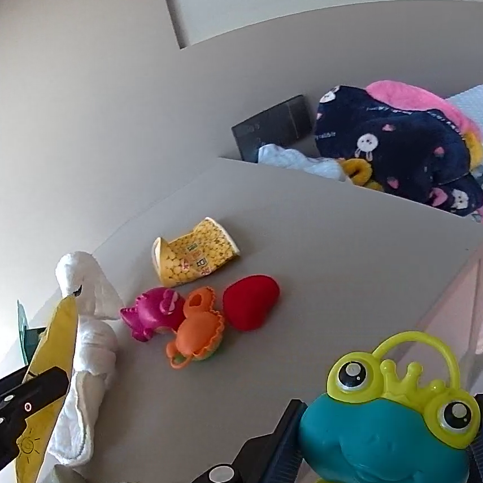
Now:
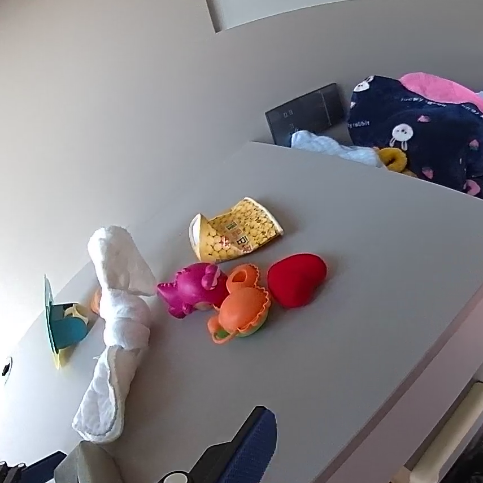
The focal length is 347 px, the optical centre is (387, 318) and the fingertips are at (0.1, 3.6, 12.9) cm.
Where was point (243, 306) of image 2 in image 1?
[198, 330]
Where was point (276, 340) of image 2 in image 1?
[231, 363]
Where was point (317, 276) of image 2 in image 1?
[271, 298]
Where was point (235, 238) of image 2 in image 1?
[194, 260]
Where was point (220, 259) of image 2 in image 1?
[180, 282]
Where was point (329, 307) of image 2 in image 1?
[283, 328]
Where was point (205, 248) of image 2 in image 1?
[165, 271]
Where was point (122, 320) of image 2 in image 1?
[89, 346]
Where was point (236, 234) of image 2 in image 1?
[196, 256]
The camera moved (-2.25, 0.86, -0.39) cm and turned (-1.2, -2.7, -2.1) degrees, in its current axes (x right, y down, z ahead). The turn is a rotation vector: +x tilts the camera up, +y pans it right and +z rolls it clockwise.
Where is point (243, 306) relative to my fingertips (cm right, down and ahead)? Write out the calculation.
Match in image 1: (198, 330)
Lens distortion: too large to triangulate
Estimated depth ≈ 23.2 cm
Right of the camera ≈ -10.3 cm
Down from the camera ≈ -0.9 cm
From the fingertips = (right, down, depth) - fingertips = (-10.3, -0.9, 23.2) - (0.1, 3.6, 12.9) = (-10.4, -4.5, 10.3) cm
Between the fingers? no
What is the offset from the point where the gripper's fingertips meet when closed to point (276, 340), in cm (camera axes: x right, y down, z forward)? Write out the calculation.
Match in image 1: (231, 363)
Lens distortion: too large to triangulate
Estimated depth ≈ 24.3 cm
Right of the camera ≈ -8.1 cm
Down from the camera ≈ 1.6 cm
From the fingertips = (right, down, depth) - fingertips = (-8.1, 1.6, 24.3) - (0.1, 3.6, 12.9) = (-8.2, -2.0, 11.4) cm
Between the fingers? no
